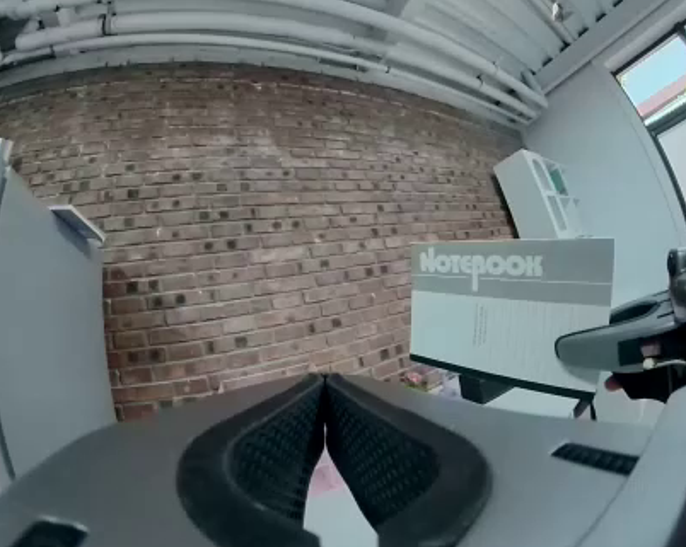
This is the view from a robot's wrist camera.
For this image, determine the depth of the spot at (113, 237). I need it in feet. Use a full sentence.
The z-distance from the camera to the spot at (113, 237) is 2.3 feet.
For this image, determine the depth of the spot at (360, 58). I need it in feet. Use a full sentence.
The spot at (360, 58) is at a depth of 4.0 feet.
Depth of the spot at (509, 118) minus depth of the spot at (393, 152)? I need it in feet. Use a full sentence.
Relative to the camera, the spot at (509, 118) is deeper than the spot at (393, 152) by 3.1 feet.
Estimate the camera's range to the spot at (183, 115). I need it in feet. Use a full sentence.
Seen from the camera, the spot at (183, 115) lies at a depth of 2.9 feet.
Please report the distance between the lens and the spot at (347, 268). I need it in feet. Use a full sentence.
The spot at (347, 268) sits 3.5 feet from the camera.
